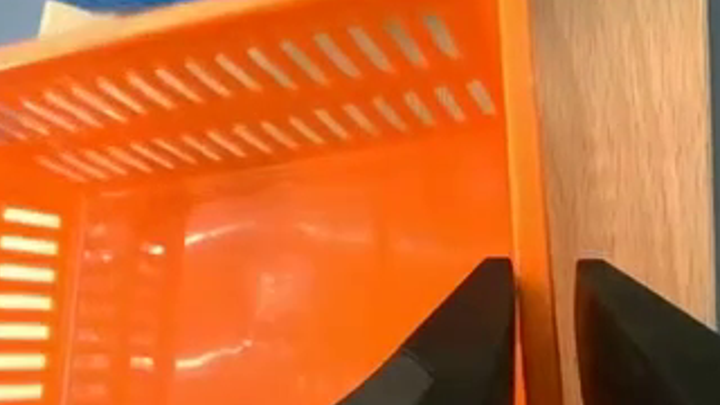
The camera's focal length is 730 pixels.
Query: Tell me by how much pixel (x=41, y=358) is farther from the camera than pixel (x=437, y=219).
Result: 3 centimeters
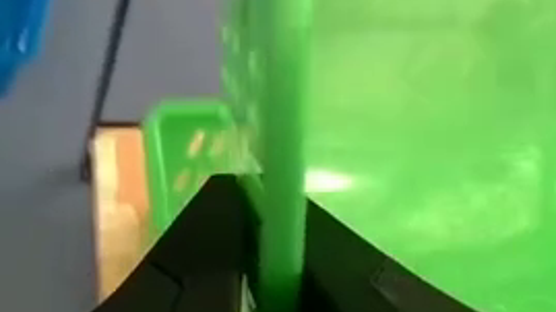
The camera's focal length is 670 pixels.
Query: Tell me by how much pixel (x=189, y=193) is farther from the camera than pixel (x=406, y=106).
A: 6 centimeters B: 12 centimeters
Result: A: 6 centimeters
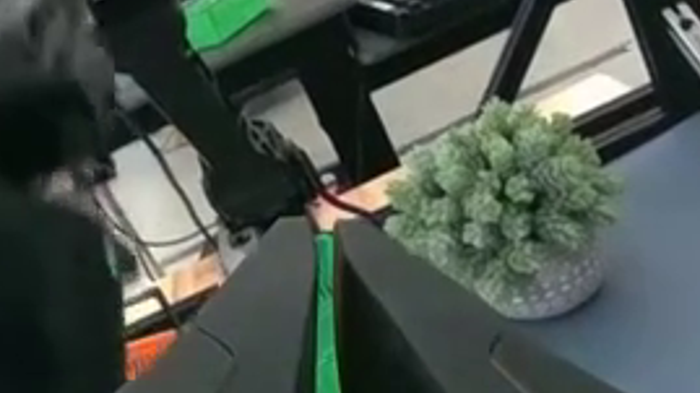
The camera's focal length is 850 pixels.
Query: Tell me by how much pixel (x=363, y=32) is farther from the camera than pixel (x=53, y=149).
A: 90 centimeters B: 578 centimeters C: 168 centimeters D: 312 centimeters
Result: A: 90 centimeters
